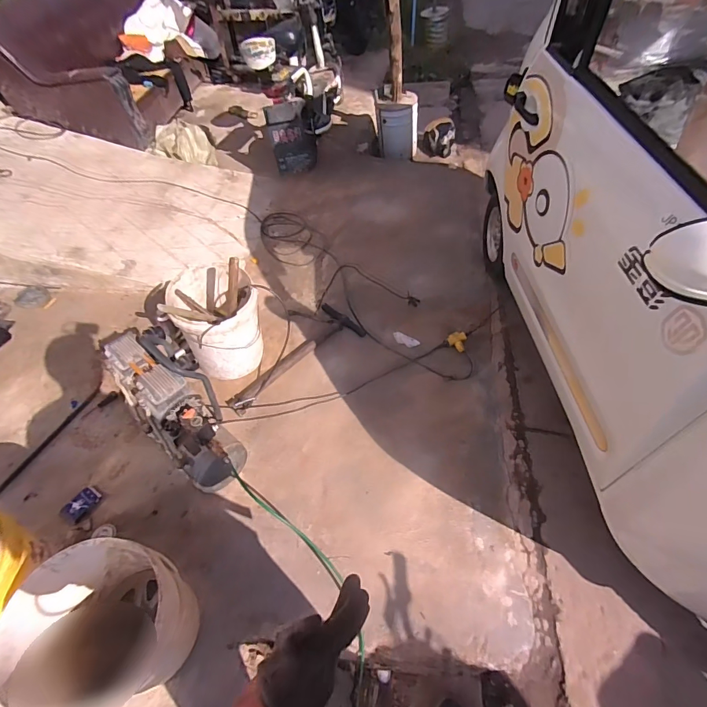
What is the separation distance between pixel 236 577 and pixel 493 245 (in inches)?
72.61

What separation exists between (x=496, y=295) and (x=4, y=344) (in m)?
2.27

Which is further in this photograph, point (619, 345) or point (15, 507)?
point (15, 507)

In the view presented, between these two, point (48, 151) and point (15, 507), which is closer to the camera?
point (15, 507)

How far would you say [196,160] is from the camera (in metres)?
2.44

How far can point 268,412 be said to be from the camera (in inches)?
59.41

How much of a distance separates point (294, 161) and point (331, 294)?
36.14 inches

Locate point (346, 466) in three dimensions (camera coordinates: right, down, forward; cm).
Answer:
(-2.6, 40.5, 141.7)

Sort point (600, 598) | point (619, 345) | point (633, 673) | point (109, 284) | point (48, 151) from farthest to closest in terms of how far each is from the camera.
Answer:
point (48, 151)
point (109, 284)
point (600, 598)
point (633, 673)
point (619, 345)

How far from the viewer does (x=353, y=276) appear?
6.460 ft

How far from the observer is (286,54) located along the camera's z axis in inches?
87.16

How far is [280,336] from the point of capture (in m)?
1.75

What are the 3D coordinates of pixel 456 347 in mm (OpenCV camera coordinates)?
(451, -27, 1726)

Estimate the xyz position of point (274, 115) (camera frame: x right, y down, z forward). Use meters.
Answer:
(-0.424, -1.277, 2.122)

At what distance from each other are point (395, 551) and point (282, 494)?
41.0 centimetres

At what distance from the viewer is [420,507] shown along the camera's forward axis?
52.80 inches

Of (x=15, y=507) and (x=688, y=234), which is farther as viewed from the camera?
(x=15, y=507)

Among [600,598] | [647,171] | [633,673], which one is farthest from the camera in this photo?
[600,598]

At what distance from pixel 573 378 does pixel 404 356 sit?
2.245ft

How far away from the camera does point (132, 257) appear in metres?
1.87

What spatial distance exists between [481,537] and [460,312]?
1018 mm

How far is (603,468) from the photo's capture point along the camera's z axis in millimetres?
1116

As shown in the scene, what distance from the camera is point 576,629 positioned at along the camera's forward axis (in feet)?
3.88
